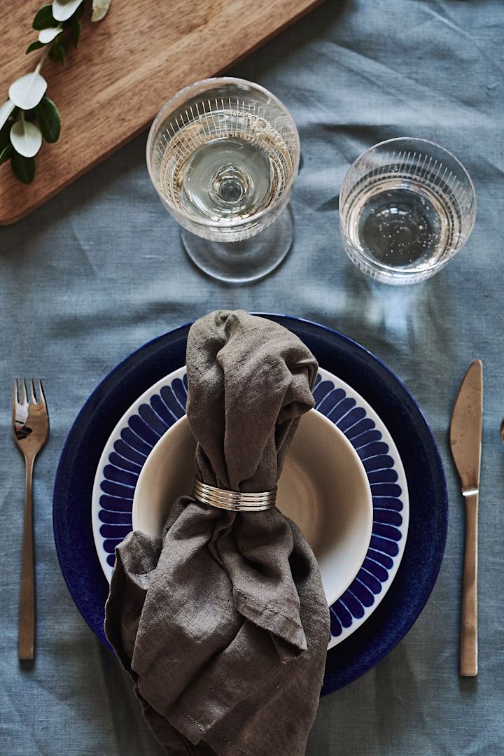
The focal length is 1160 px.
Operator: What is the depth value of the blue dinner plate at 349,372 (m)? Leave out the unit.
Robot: 0.823
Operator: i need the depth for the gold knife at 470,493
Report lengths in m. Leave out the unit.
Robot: 0.840
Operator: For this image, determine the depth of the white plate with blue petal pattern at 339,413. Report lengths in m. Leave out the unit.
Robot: 0.811
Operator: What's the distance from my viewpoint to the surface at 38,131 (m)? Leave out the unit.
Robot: 0.852
